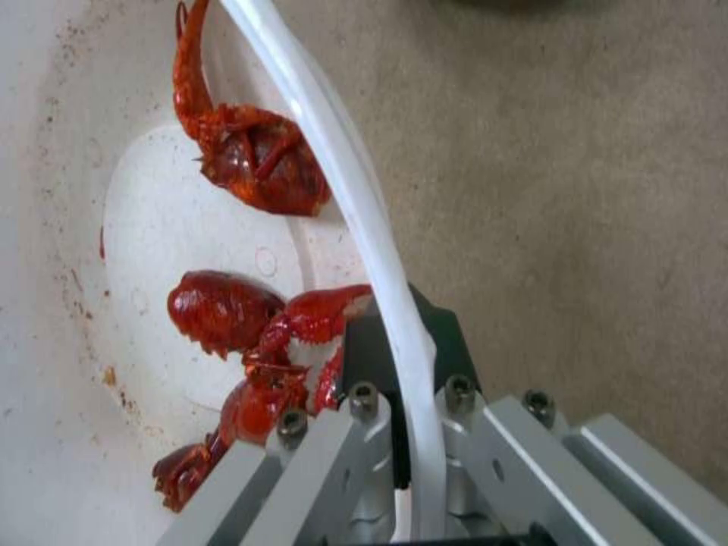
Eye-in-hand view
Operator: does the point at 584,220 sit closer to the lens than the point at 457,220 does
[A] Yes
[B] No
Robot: [A] Yes
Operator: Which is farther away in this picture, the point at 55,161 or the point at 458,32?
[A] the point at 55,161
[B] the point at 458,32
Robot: [B] the point at 458,32
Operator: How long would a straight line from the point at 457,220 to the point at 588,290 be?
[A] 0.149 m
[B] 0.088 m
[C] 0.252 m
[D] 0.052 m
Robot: [C] 0.252 m
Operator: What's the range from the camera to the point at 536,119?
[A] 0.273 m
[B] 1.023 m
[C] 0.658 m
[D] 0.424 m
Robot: [C] 0.658 m
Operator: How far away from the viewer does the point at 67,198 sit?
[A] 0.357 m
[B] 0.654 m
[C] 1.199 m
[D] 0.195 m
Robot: [D] 0.195 m
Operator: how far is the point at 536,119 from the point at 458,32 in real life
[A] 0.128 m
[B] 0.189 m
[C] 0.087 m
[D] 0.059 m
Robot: [B] 0.189 m
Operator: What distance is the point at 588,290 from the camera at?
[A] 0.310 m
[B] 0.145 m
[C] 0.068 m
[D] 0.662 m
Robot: [D] 0.662 m
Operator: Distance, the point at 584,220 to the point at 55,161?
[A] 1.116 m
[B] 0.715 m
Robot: [B] 0.715 m
